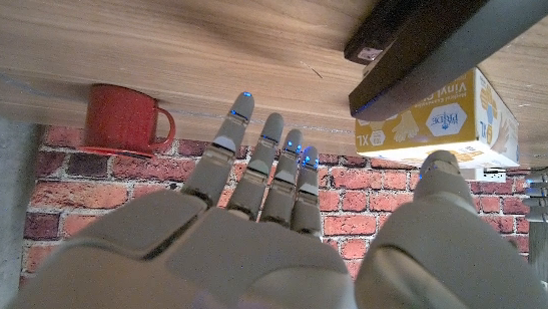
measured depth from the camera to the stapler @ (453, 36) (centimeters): 8.8
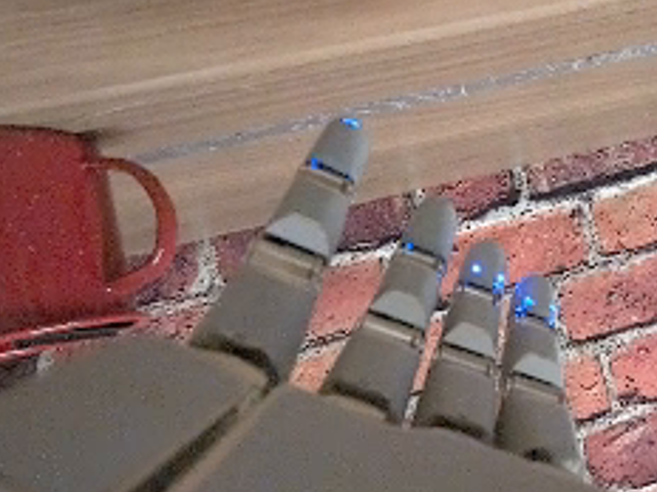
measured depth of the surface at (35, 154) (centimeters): 30.2
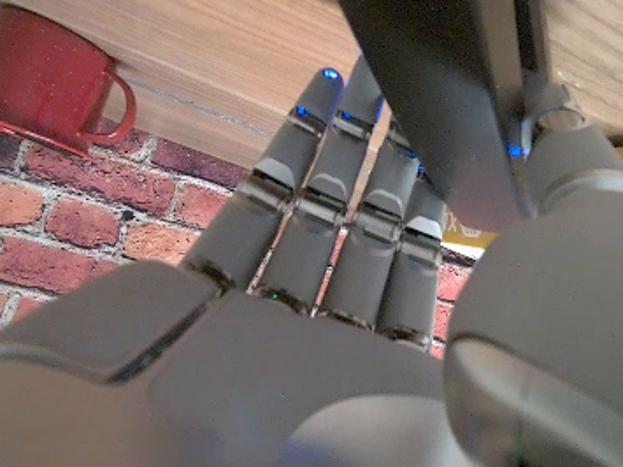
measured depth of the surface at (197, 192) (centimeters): 65.9
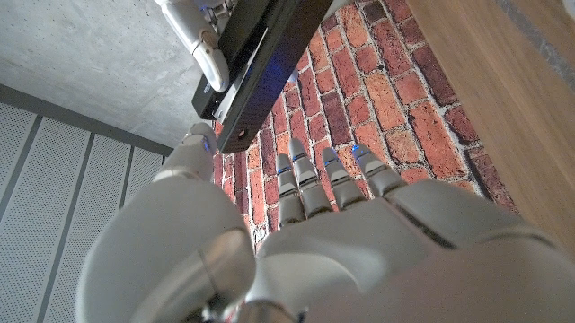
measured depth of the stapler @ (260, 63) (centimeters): 14.0
